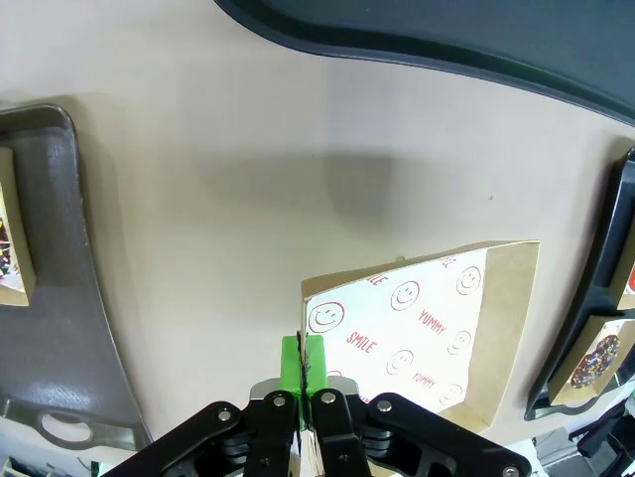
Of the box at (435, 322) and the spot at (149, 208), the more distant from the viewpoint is the spot at (149, 208).
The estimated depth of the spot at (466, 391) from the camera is 21.0 cm.
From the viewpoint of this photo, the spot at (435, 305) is 17.0 cm away.
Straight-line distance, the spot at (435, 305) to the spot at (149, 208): 22.1 cm.
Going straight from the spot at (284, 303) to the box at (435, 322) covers 16.7 cm.
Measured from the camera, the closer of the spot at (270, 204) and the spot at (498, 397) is the spot at (498, 397).
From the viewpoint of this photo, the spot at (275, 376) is 34.8 cm away.
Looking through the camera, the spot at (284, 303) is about 31.5 cm away.
